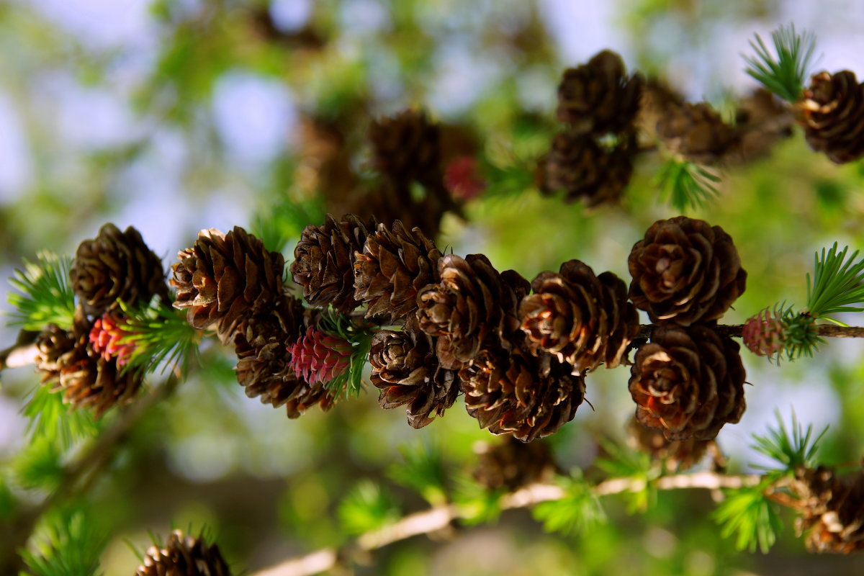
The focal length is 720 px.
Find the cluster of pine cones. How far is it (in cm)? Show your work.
Position in the image: (100, 320)
Endpoints: (76, 407), (129, 227)
Apparent size = √((129 - 76)² + (407 - 227)²) = 188 px
Actual size ≈ 4.7 cm
Depth = focal length × actual size / apparent size = 720 × 4.7 / 188 = 18.0 cm
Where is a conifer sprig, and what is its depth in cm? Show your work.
Position in the image: (783, 62)
Endpoints: (770, 91), (794, 25)
Apparent size = √((794 - 770)² + (91 - 25)²) = 70 px
Actual size ≈ 1.9 cm
Depth = focal length × actual size / apparent size = 720 × 1.9 / 70 = 19.5 cm
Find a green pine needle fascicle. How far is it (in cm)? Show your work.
Position in the image: (357, 354)
Endpoints: (343, 315), (353, 397)
Apparent size = √((353 - 343)² + (397 - 315)²) = 83 px
Actual size ≈ 1.9 cm
Depth = focal length × actual size / apparent size = 720 × 1.9 / 83 = 16.5 cm
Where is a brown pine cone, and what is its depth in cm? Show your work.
Position in the image: (520, 393)
Endpoints: (459, 384), (582, 402)
Apparent size = √((582 - 459)² + (402 - 384)²) = 124 px
Actual size ≈ 2.6 cm
Depth = focal length × actual size / apparent size = 720 × 2.6 / 124 = 15.1 cm
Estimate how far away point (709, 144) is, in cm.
20.2
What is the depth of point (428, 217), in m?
0.23
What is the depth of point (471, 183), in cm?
25.8
